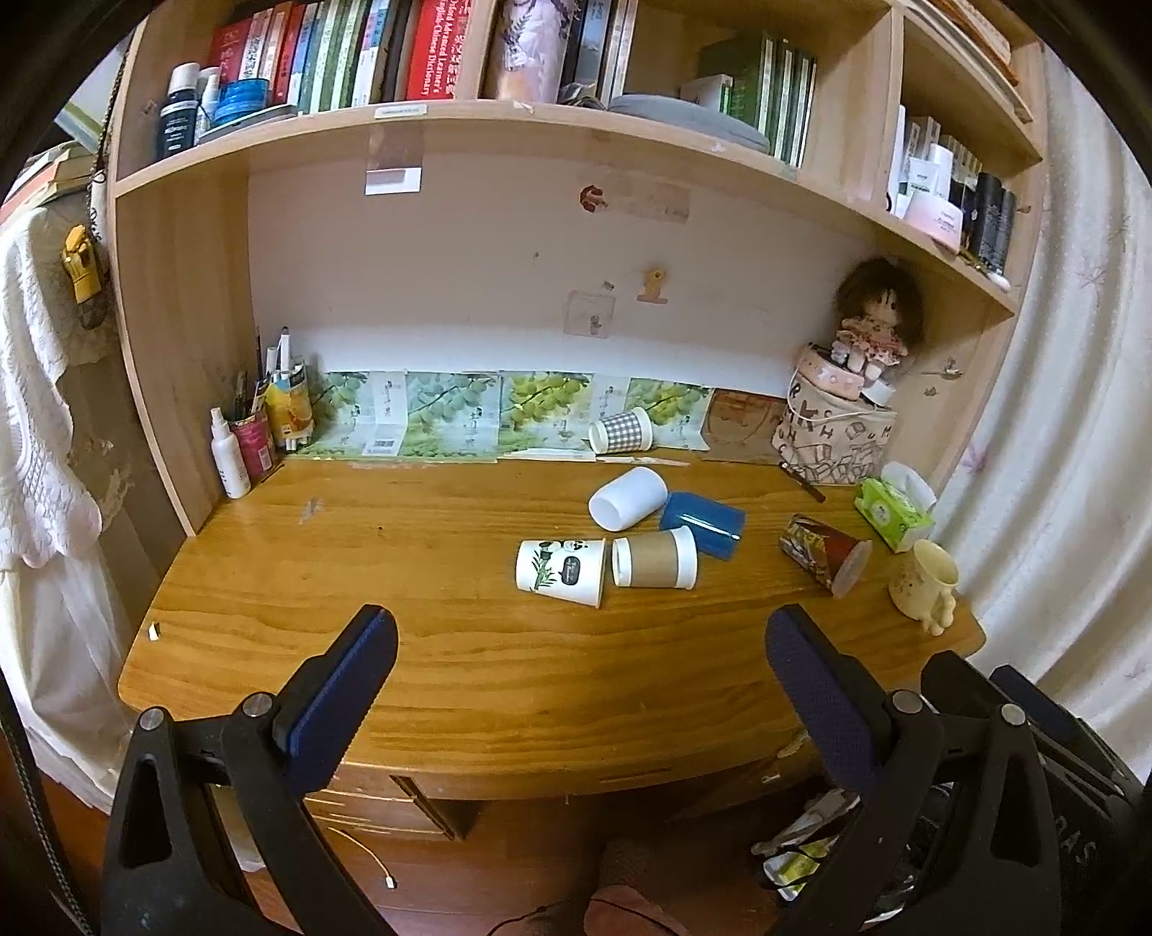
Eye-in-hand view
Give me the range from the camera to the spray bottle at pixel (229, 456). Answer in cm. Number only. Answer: 46.0
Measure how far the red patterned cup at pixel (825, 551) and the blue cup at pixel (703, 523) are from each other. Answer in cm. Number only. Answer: 16.3
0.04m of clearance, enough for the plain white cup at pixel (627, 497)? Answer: Nope
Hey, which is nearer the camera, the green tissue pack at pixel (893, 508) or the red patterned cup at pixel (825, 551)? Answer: red patterned cup
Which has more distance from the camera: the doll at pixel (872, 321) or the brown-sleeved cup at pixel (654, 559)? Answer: doll
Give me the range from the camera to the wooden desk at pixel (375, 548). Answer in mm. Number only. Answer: 471
